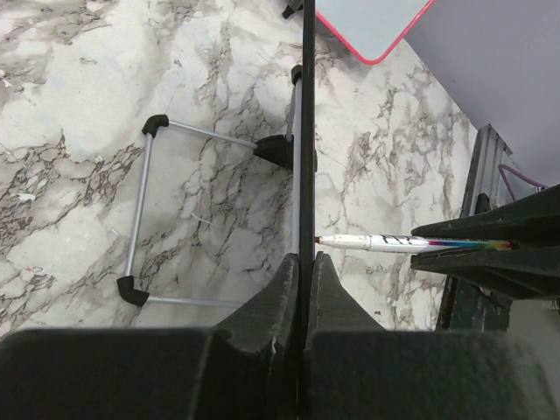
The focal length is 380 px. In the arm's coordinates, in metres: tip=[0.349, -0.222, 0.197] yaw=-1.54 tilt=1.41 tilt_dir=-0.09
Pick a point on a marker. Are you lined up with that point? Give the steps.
Marker: pixel (368, 242)
Where the gripper would land, going straight down: (170, 335)
Gap right in the picture ≈ 0.056 m
Gap up in the picture ≈ 0.032 m
Picture right, in the arm's axes = (cos(yaw), sin(yaw)) = (cos(-1.54), sin(-1.54)) = (0.031, -1.000)
Picture up, in the arm's axes = (-sin(yaw), cos(yaw)) = (1.000, 0.031)
Move = gap right × picture right + gap up × picture up = 0.056 × (0.031, -1.000) + 0.032 × (1.000, 0.031) = (0.034, -0.055) m
Goal = tip + move = (0.349, -0.222) + (0.034, -0.055) = (0.383, -0.277) m
Length of the move = √(0.034² + (-0.055)²) = 0.065 m
Lined up (within 0.02 m)? 0.065 ≥ 0.02, so no
